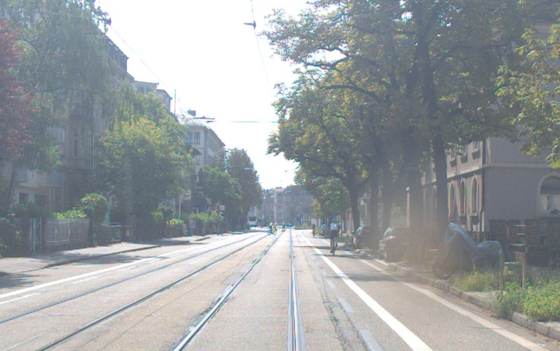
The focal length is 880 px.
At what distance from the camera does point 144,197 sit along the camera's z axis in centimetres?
6599

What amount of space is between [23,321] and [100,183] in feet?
170

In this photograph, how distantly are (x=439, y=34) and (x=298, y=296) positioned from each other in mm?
13039

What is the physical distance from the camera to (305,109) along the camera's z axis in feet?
163

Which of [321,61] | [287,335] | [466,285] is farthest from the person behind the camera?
[321,61]

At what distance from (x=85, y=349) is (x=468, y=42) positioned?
2124 centimetres

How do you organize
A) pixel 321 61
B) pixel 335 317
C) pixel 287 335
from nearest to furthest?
pixel 287 335
pixel 335 317
pixel 321 61

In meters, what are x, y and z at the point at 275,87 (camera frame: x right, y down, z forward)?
(-0.23, -4.83, 51.12)

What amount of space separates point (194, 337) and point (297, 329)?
183 cm

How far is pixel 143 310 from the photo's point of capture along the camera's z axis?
15.3m

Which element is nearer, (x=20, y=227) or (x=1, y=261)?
(x=1, y=261)

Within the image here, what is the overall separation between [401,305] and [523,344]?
5587mm

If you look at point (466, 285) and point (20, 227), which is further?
point (20, 227)

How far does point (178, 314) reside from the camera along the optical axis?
1479 centimetres

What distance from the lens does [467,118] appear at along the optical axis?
3197 centimetres

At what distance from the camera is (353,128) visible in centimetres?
4769

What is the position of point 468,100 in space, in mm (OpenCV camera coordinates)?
(6645, -2509, 30995)

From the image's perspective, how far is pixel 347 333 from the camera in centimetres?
1245

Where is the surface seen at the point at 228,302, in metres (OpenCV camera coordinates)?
(-1.01, 2.40, 17.46)

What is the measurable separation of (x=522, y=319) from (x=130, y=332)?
672 cm

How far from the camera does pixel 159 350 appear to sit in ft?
35.0

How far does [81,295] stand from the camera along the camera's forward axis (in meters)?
18.9

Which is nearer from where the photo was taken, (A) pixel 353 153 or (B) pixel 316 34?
(B) pixel 316 34
